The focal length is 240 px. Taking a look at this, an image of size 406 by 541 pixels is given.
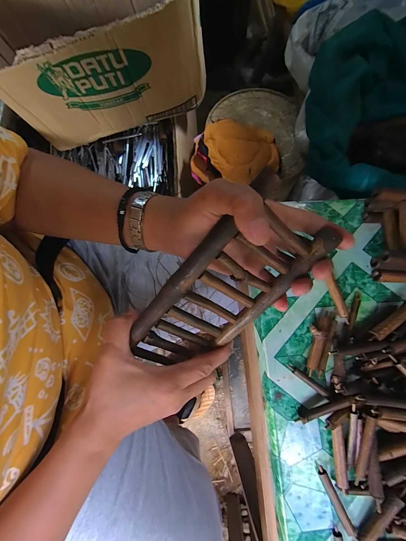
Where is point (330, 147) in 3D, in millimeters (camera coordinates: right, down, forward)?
(182, -177, 337)

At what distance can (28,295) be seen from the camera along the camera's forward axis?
8.20 inches

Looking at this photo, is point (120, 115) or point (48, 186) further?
point (120, 115)

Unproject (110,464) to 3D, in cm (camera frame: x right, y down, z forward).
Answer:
(-12.6, 26.3, 31.9)

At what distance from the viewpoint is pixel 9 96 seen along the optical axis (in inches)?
15.62

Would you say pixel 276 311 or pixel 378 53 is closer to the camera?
pixel 276 311

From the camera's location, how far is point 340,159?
333 mm

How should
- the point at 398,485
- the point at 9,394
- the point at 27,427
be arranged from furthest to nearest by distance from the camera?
the point at 398,485, the point at 27,427, the point at 9,394

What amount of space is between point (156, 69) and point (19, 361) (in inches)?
18.44

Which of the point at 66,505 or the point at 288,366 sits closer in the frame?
the point at 66,505

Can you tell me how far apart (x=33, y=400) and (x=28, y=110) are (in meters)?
0.49

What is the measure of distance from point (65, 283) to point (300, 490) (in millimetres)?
365

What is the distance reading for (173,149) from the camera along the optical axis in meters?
0.57

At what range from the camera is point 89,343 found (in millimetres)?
289

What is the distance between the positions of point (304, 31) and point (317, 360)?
644mm

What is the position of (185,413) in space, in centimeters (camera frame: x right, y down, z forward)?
(-5.8, 48.4, 79.2)

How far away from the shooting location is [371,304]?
300mm

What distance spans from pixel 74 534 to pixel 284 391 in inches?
12.19

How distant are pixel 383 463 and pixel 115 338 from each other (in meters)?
0.32

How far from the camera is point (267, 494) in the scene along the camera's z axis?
12.70 inches

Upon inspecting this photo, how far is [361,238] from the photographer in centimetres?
31.5

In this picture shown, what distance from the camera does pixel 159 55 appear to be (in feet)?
1.24

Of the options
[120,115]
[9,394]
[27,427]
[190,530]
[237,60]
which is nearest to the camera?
[9,394]
